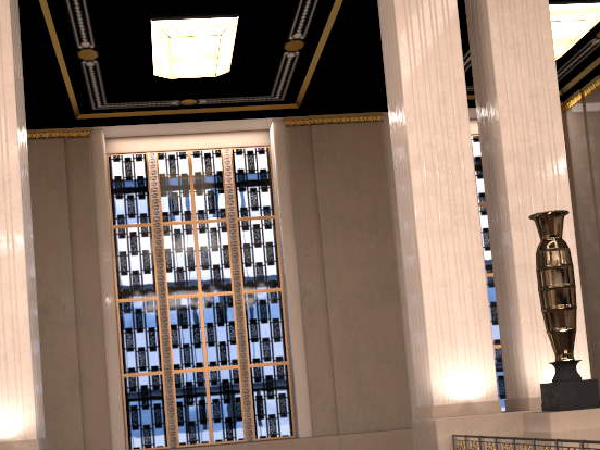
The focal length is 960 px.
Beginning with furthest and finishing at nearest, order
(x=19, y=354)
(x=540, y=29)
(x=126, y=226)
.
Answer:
(x=126, y=226) > (x=540, y=29) > (x=19, y=354)

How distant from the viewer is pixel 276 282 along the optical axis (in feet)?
57.0

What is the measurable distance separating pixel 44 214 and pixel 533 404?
9611mm

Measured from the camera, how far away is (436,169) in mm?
10399

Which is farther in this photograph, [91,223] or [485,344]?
[91,223]

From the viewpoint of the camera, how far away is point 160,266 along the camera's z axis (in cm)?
1714

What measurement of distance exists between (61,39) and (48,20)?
73 cm

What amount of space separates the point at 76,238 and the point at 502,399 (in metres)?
8.20

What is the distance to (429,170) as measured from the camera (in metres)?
10.4

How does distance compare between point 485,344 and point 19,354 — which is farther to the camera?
point 485,344

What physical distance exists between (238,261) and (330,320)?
6.68 ft

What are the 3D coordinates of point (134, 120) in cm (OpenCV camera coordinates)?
(-287, -180, 1679)

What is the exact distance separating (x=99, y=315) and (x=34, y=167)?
279cm

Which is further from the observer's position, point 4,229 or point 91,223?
point 91,223

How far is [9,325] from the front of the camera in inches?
373

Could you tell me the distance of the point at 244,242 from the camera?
1745 cm

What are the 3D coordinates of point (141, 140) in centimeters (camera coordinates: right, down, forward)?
(-287, -151, 1755)

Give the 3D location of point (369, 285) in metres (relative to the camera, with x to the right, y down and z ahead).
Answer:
(1.21, 1.07, 16.92)

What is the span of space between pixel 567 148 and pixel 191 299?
7.39m

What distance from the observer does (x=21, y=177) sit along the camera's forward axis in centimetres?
984

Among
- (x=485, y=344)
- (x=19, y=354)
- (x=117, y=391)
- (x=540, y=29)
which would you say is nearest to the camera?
(x=19, y=354)

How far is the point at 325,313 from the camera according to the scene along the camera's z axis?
16.8 m

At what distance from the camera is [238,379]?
16.9 m
